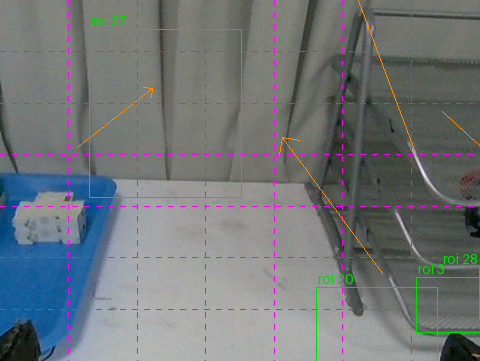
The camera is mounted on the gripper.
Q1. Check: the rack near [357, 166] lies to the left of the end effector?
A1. No

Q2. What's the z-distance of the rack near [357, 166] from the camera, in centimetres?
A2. The estimated depth of the rack near [357, 166] from the camera is 49.4 centimetres.

